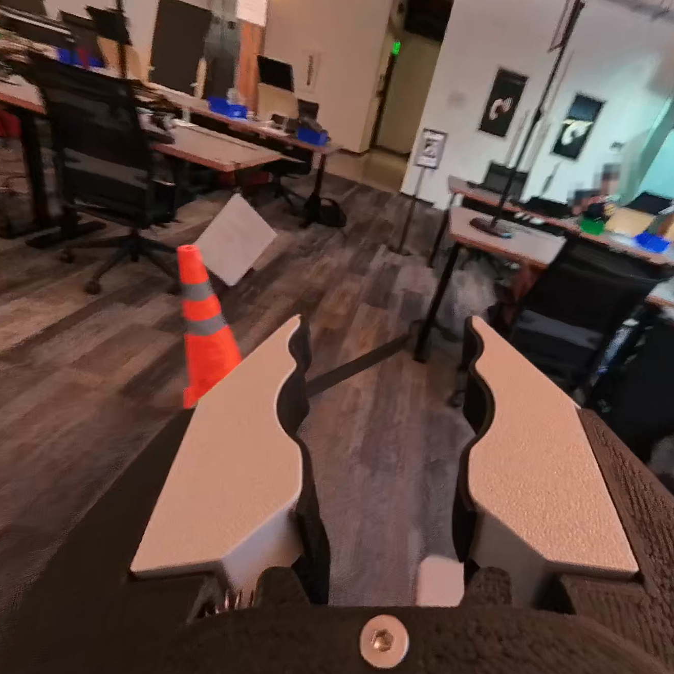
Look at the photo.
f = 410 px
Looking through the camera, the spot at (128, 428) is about 161.3 cm away.
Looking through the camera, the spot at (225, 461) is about 8.2 cm away.
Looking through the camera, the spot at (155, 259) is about 251.8 cm away.
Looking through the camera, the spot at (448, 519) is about 149.3 cm away.
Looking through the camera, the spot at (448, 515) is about 150.6 cm away.
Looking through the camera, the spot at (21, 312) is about 209.4 cm away.
